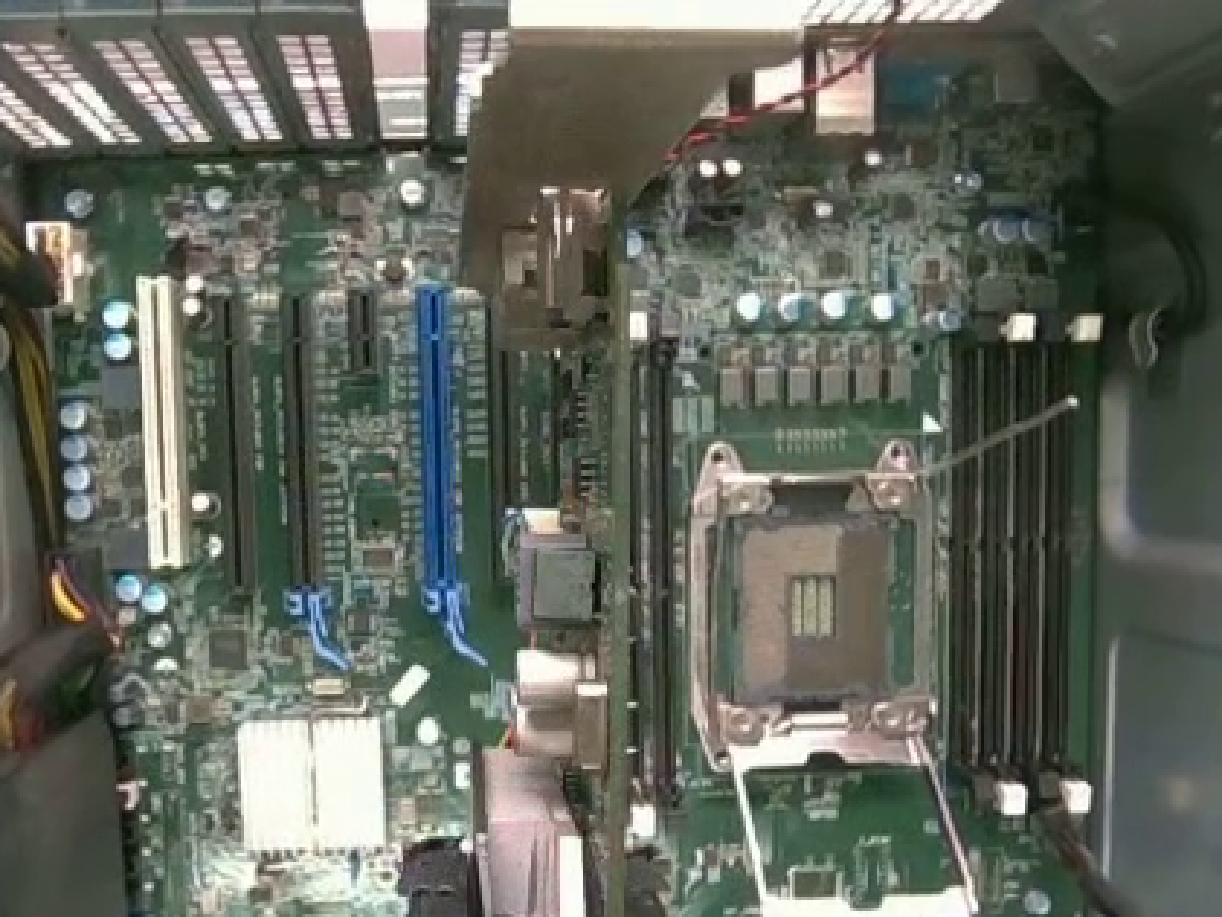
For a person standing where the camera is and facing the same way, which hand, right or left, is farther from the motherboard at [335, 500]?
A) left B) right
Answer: B
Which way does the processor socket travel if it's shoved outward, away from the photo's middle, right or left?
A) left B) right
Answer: B
